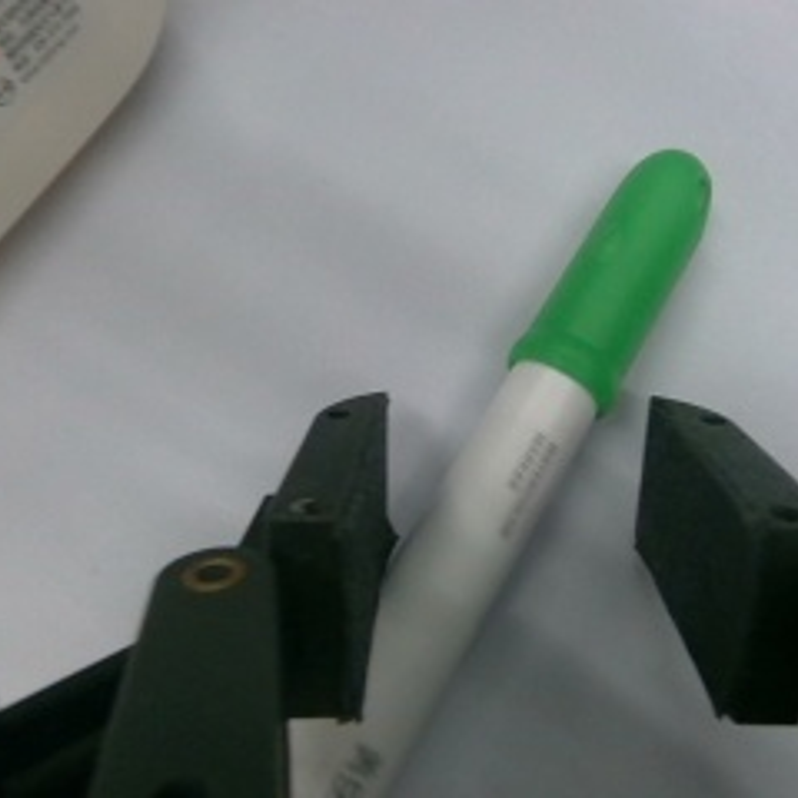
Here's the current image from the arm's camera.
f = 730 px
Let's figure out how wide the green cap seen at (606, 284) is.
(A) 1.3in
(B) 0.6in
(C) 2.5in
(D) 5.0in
B
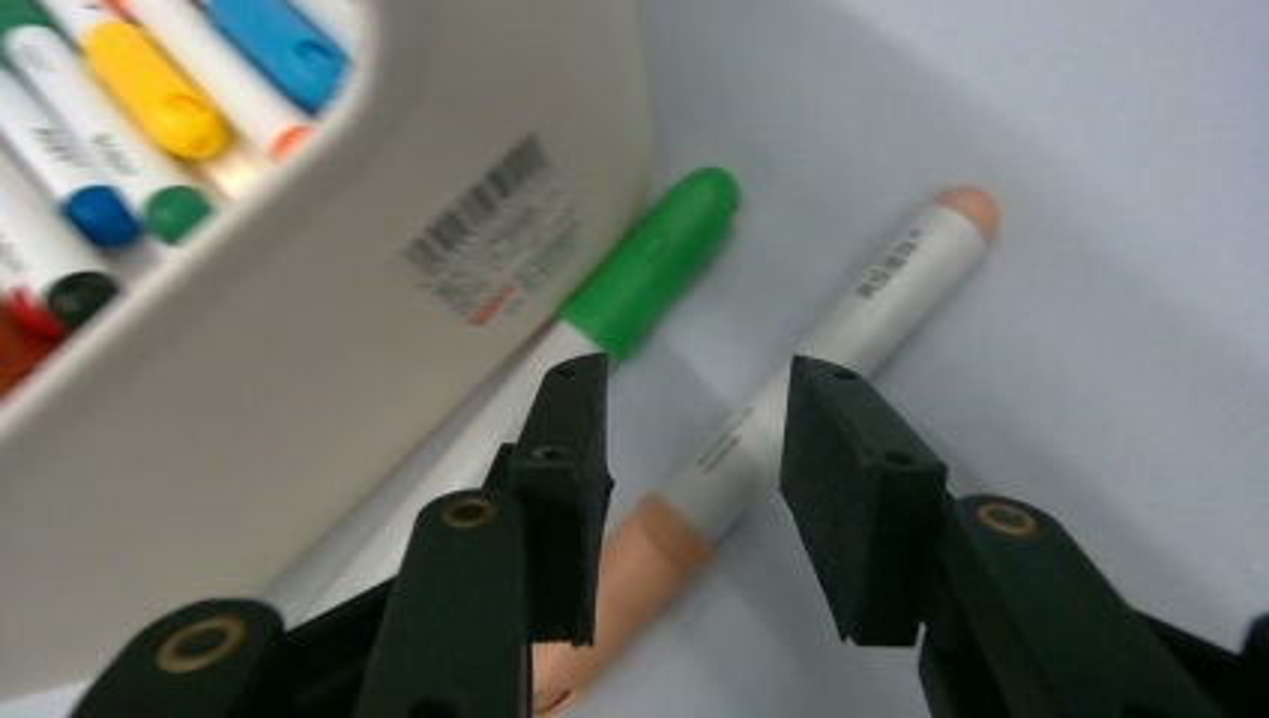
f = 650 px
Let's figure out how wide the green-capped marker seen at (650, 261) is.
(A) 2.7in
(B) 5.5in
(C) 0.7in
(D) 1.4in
C
